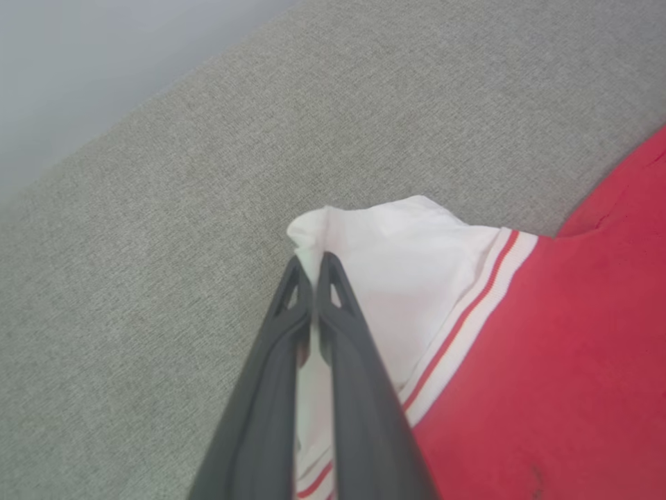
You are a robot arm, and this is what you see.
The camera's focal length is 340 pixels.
the point at (479, 180) observed depth (centimetres)	19.7
the point at (34, 241) depth (centimetres)	20.1
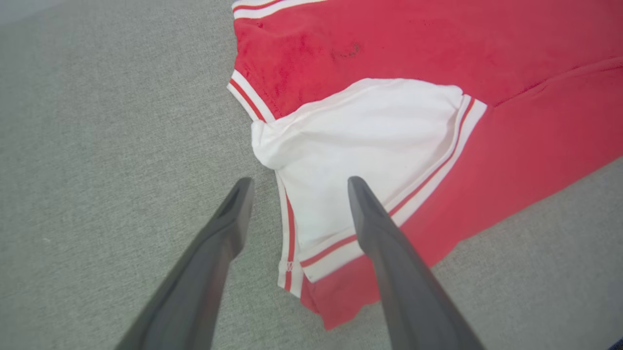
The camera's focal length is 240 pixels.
the point at (171, 12) observed depth (centimetres)	22.4
the point at (111, 26) depth (centimetres)	22.1
